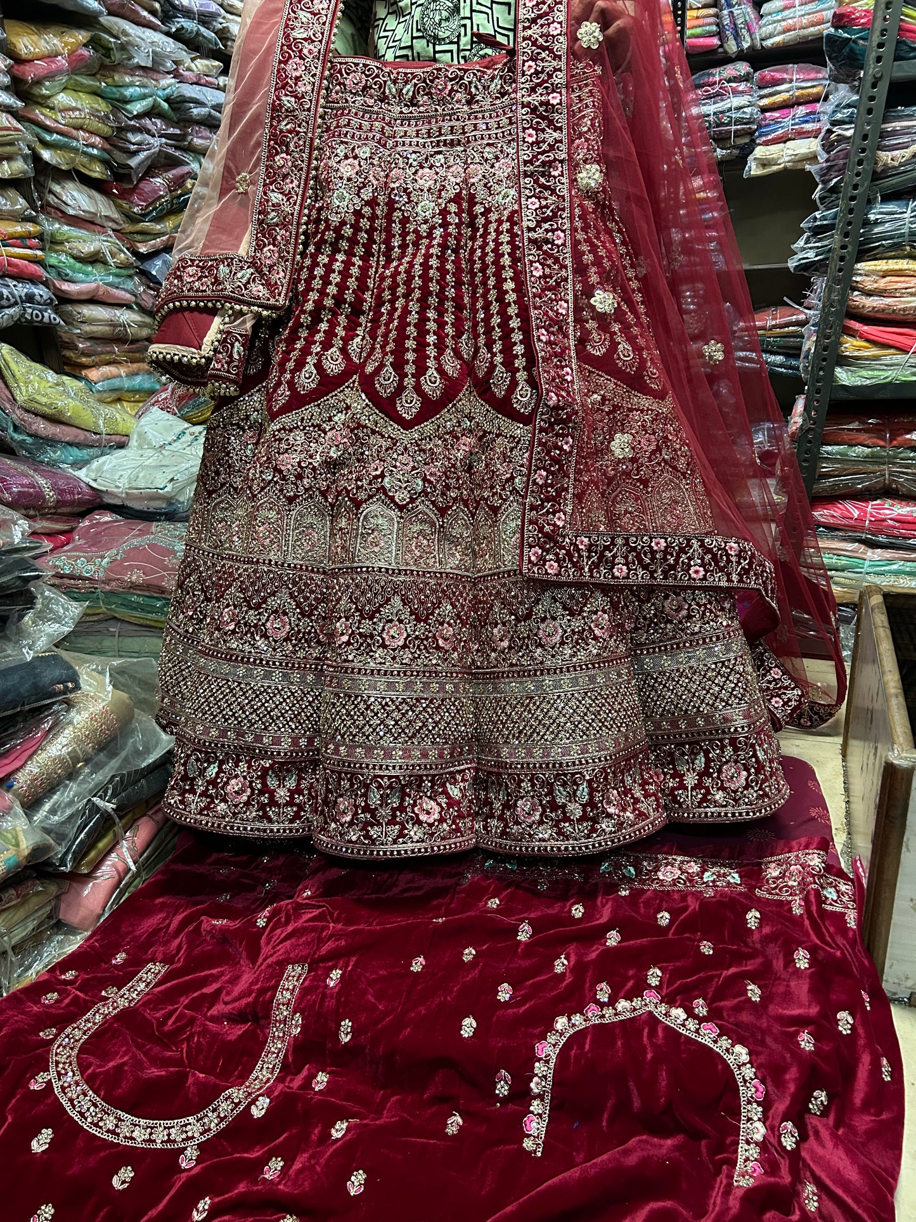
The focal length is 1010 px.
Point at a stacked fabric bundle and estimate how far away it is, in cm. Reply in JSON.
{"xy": [120, 566], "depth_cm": 192.5}
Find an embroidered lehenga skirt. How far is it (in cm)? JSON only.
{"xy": [418, 546], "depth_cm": 130.8}
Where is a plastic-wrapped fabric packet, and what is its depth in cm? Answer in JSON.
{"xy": [104, 792], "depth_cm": 141.1}
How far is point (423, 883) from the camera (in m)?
1.30
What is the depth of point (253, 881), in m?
1.34
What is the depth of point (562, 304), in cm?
132.5
